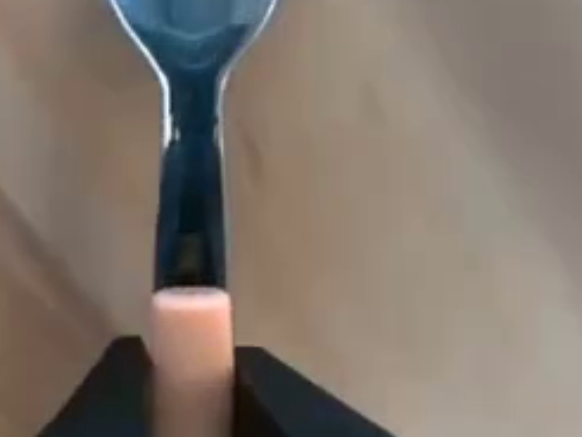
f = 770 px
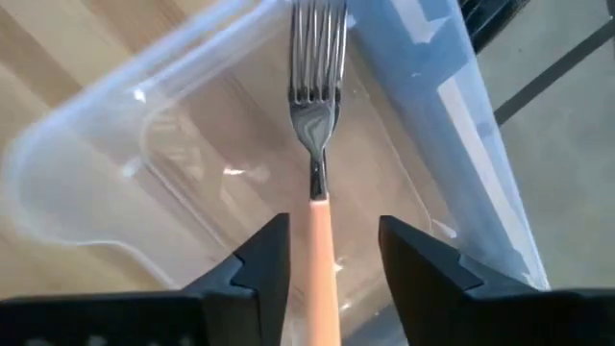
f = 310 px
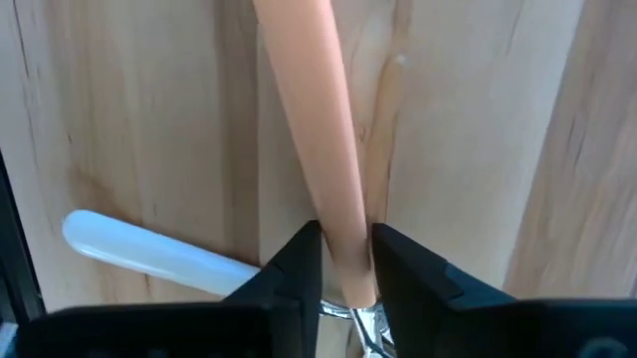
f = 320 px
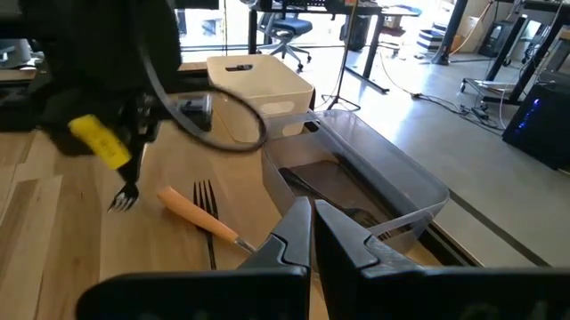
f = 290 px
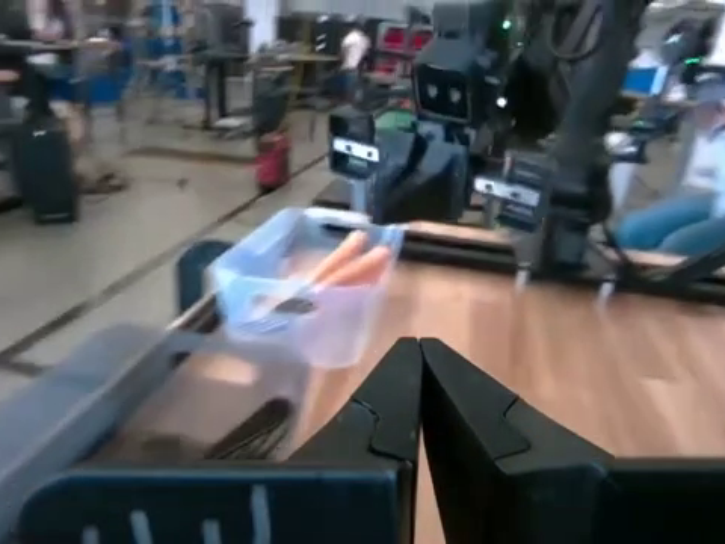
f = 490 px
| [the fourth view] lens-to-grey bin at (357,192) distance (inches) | 15.2 |
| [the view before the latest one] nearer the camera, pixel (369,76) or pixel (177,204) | pixel (177,204) |
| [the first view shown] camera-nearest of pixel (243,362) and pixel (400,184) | pixel (243,362) |
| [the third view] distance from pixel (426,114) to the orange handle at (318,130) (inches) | 1.3 |
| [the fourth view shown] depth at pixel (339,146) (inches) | 16.8 |
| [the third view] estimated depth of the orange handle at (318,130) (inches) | 3.4 |
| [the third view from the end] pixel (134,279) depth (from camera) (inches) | 4.8 |
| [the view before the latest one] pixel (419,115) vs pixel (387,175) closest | pixel (387,175) |
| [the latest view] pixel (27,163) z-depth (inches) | 123.6 |
